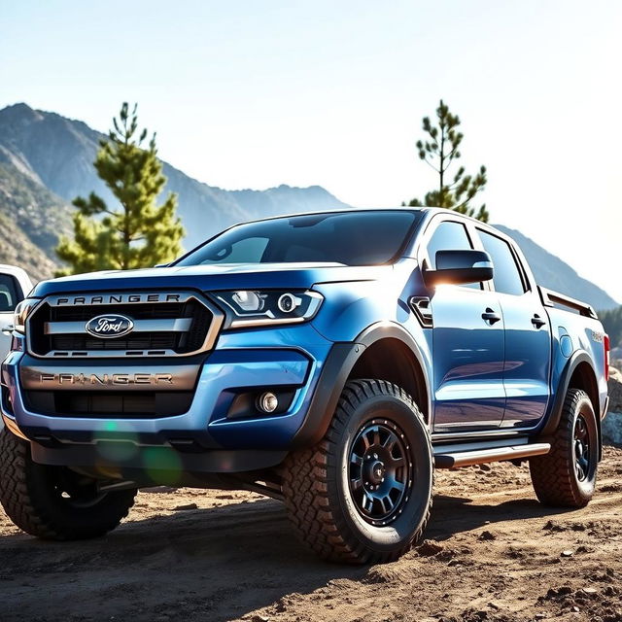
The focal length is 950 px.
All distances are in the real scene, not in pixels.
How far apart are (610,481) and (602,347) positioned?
1.64 metres

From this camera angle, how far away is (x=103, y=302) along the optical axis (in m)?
4.47

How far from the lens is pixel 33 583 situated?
4383mm

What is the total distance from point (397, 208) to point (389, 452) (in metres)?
1.82

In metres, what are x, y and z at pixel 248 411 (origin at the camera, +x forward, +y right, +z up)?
(4.20, -0.28, -0.45)

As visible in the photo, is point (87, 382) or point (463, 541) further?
point (463, 541)

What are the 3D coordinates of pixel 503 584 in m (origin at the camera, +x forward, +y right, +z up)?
(4.18, 0.85, -1.21)

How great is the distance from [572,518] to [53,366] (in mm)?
3648

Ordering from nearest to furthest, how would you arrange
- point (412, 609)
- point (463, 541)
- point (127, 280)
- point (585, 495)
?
1. point (412, 609)
2. point (127, 280)
3. point (463, 541)
4. point (585, 495)

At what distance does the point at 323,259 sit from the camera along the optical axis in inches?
216

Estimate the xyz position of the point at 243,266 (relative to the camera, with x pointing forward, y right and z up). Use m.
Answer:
(4.68, -0.33, 0.22)

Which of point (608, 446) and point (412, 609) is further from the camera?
point (608, 446)

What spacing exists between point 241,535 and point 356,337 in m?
1.79

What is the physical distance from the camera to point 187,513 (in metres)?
6.79

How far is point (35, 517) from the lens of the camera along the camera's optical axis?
206 inches

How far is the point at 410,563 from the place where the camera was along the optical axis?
15.3 ft

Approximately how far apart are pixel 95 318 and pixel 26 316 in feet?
1.68

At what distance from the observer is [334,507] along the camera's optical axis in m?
4.29

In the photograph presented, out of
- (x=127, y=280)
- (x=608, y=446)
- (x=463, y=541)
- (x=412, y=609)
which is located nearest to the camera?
(x=412, y=609)

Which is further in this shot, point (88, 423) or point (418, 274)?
point (418, 274)

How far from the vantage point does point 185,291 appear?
170 inches

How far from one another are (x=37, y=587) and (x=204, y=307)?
148cm

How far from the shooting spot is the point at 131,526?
20.4ft
